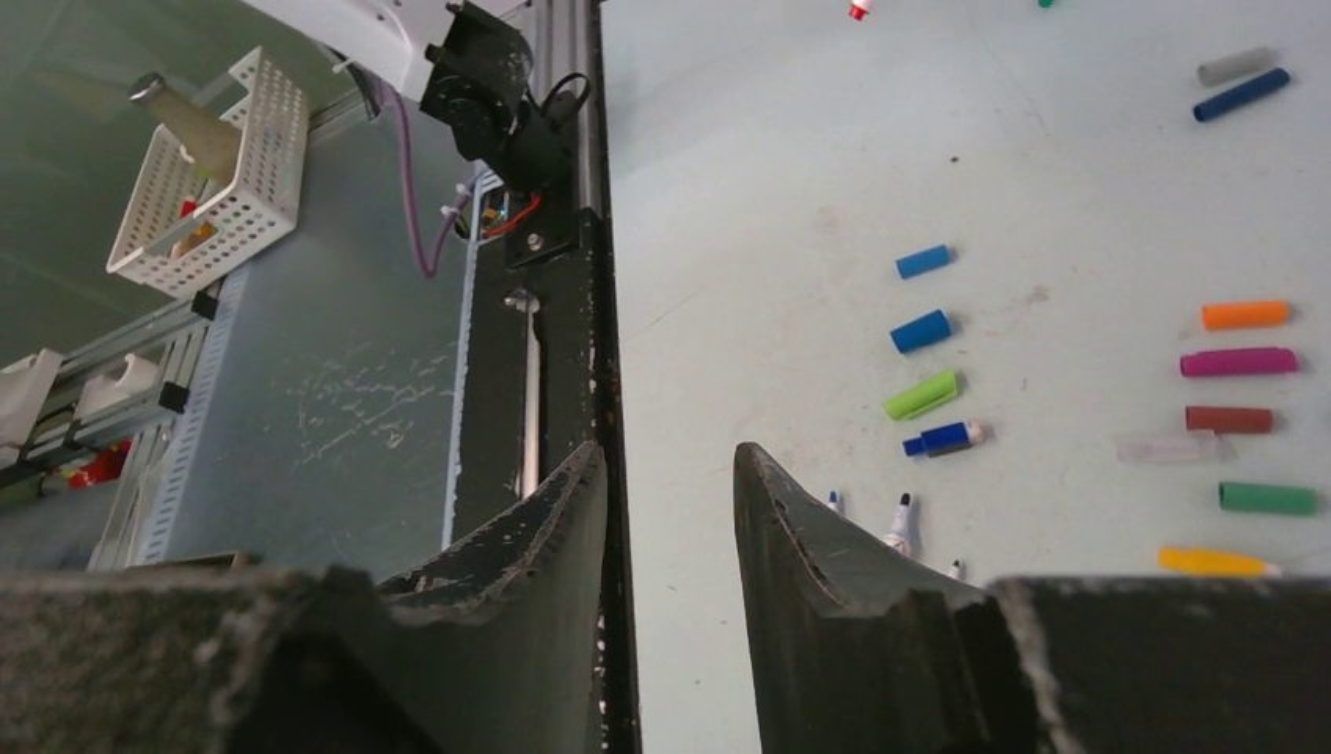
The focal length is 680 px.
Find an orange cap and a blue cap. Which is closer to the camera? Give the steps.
Orange cap: pixel (1236, 314), depth ≈ 32.5 cm
Blue cap: pixel (926, 330), depth ≈ 38.7 cm
Compare the depths: 32.5 < 38.7
Closer: orange cap
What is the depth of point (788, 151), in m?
0.508
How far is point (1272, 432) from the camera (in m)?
0.305
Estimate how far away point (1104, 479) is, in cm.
32.5
